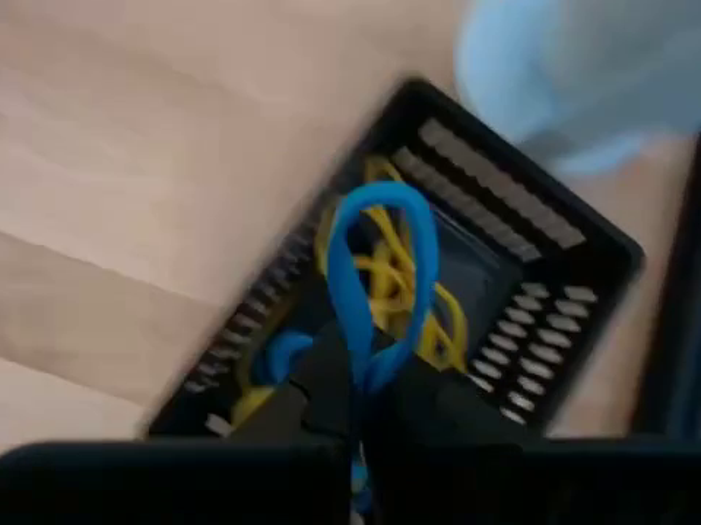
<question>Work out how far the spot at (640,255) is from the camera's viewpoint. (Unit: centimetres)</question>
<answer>About 18.3 cm.</answer>
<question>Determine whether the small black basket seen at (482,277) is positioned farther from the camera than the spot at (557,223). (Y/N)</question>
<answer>Y.</answer>
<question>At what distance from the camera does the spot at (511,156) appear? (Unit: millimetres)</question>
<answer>About 177 mm from the camera.</answer>
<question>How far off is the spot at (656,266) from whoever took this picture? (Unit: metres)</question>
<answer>It's about 0.249 m away.</answer>
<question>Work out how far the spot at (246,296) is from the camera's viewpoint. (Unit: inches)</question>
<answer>Around 5.9 in.</answer>
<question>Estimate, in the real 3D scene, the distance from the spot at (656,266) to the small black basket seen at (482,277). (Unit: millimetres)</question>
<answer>Looks like 94 mm.</answer>
